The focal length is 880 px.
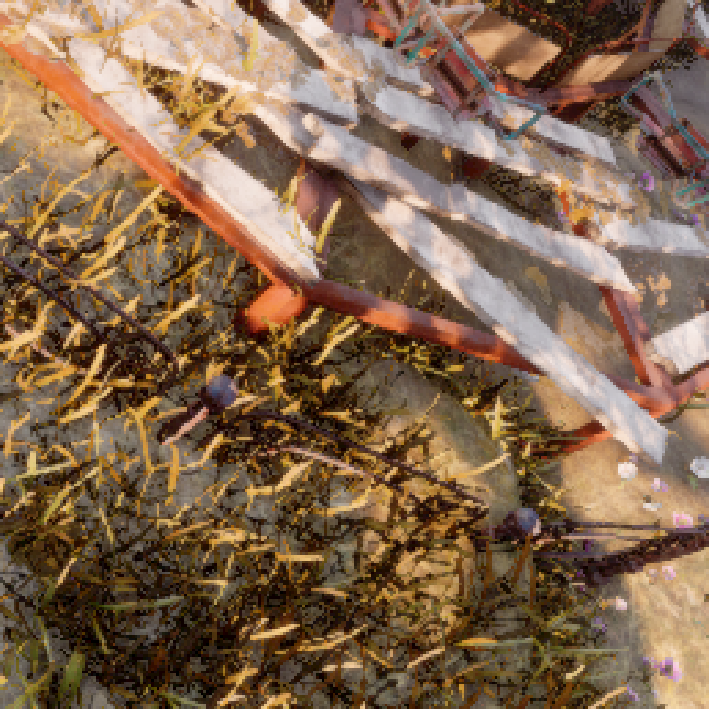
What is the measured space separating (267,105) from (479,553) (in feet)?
9.45

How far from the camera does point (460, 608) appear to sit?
16.4 ft

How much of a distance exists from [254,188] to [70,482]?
6.48 feet

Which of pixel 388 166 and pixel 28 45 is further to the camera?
pixel 388 166

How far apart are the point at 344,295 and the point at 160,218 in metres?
1.12

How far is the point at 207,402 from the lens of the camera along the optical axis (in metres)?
4.15

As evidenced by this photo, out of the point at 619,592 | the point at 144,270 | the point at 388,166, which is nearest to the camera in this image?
the point at 144,270

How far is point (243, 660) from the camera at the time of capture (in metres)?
3.83

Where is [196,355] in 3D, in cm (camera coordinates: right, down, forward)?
(-92, 2, 495)

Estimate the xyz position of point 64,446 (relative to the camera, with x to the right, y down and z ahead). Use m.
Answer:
(-1.40, 0.45, 4.03)

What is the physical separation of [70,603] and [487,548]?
2422 mm

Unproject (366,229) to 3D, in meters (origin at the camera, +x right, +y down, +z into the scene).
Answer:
(0.02, -0.85, 6.50)

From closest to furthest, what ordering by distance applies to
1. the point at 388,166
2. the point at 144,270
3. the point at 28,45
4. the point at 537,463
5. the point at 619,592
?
the point at 28,45, the point at 144,270, the point at 388,166, the point at 537,463, the point at 619,592

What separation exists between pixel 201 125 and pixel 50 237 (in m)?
0.96

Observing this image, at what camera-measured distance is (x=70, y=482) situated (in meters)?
3.81

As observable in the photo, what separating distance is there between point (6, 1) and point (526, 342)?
360cm

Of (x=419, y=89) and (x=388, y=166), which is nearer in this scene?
(x=388, y=166)

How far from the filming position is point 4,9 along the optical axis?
4334 millimetres

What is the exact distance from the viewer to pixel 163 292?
5.02m

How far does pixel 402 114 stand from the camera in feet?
20.3

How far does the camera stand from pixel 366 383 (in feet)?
18.5

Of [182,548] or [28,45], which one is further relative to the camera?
[28,45]

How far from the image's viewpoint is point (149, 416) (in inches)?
173
